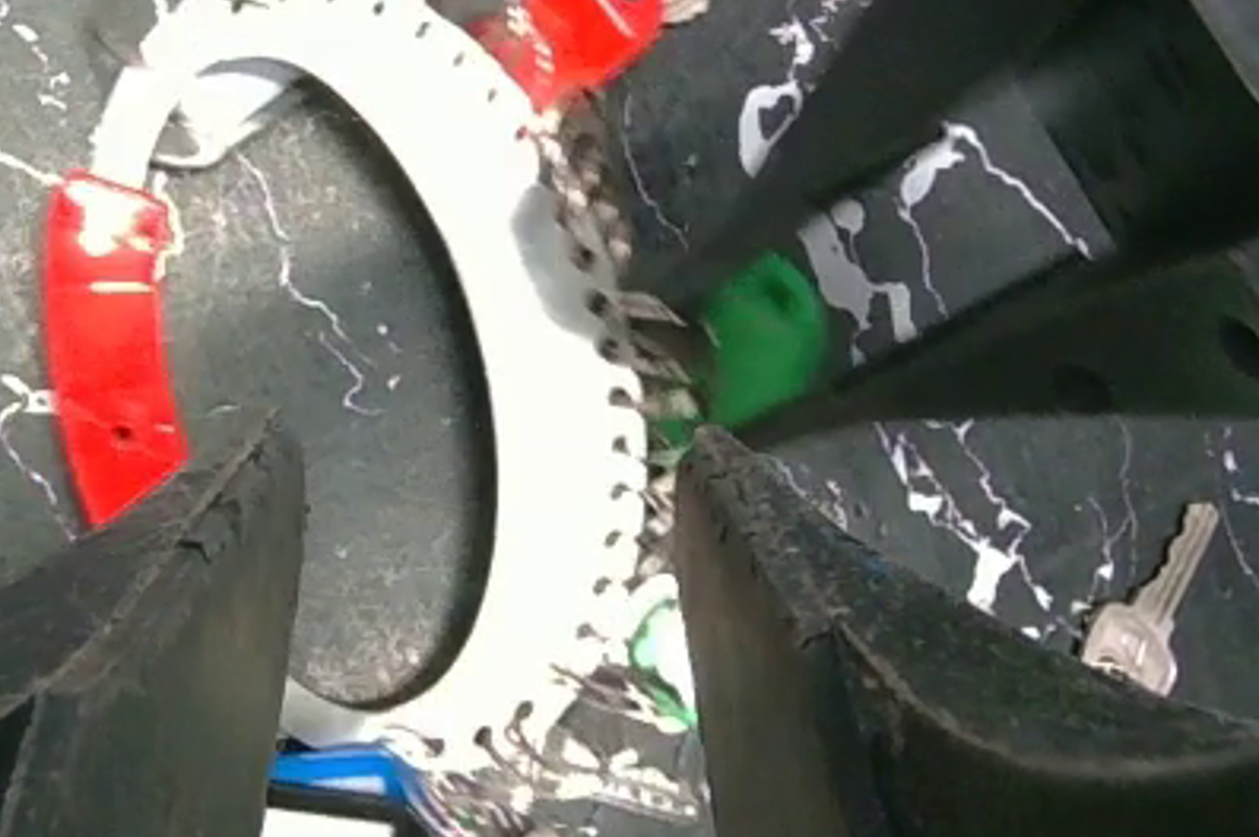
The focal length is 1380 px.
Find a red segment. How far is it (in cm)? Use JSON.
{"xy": [106, 220], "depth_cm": 21.6}
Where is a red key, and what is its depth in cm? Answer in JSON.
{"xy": [581, 33], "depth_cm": 24.8}
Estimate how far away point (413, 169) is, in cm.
23.3
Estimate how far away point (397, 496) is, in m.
0.232
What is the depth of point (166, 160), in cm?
21.9
